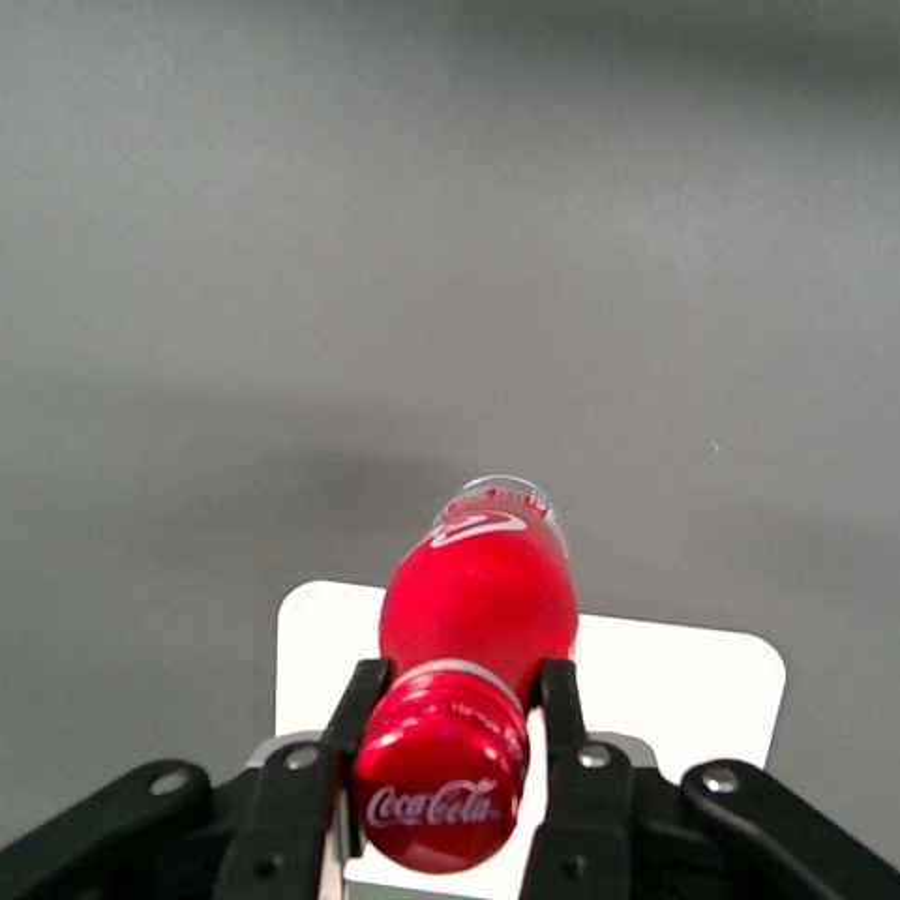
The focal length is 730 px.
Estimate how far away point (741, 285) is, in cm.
47.1
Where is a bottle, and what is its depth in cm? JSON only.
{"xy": [479, 608], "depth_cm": 15.5}
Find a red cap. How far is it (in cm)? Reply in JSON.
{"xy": [441, 760], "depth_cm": 10.9}
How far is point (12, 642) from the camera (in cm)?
55.9
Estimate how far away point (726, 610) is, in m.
0.53
